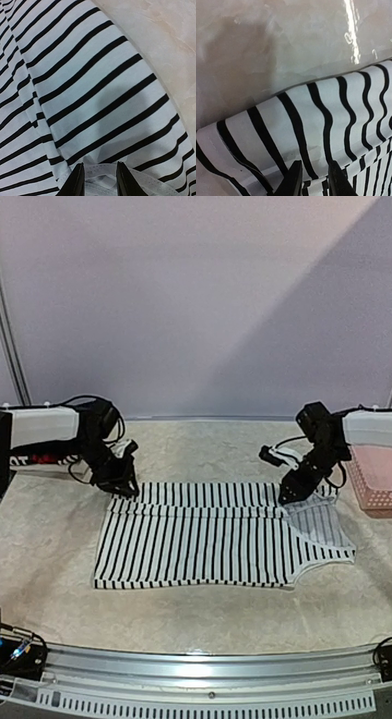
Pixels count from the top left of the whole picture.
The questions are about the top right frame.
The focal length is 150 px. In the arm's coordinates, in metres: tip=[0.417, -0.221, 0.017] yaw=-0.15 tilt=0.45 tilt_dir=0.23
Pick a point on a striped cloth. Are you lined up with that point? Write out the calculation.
Striped cloth: pixel (352, 108)
Where the gripper would land: (308, 157)
Gap right in the picture ≈ 0.034 m
Gap up in the picture ≈ 0.032 m
Picture right, in the arm's axes = (cos(yaw), sin(yaw)) = (cos(-0.15), sin(-0.15)) = (0.989, -0.149)
Picture up, in the arm's axes = (-sin(yaw), cos(yaw)) = (0.149, 0.989)
Move = gap right * picture right + gap up * picture up = 0.034 * (0.989, -0.149) + 0.032 * (0.149, 0.989) = (0.038, 0.027) m
Target = tip + move = (0.417, -0.221) + (0.038, 0.027) = (0.455, -0.194) m
Length of the move = sqrt(0.038^2 + 0.027^2) = 0.047 m
Lined up (within 0.02 m)? 0.047 >= 0.02, so no
